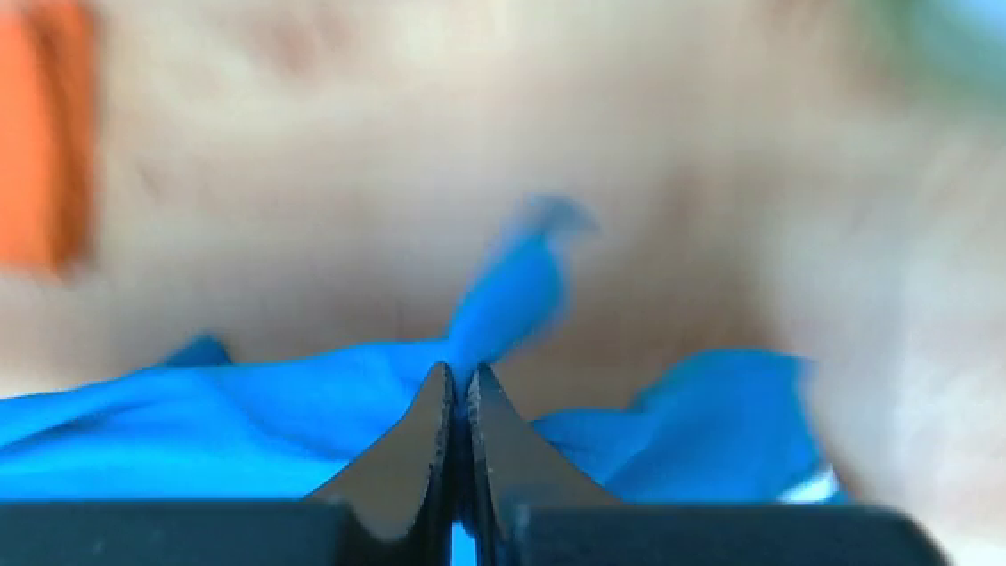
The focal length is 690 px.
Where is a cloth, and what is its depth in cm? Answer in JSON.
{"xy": [0, 77], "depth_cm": 54.6}
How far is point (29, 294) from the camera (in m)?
0.606
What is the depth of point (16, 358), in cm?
62.1
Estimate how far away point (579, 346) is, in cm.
40.7
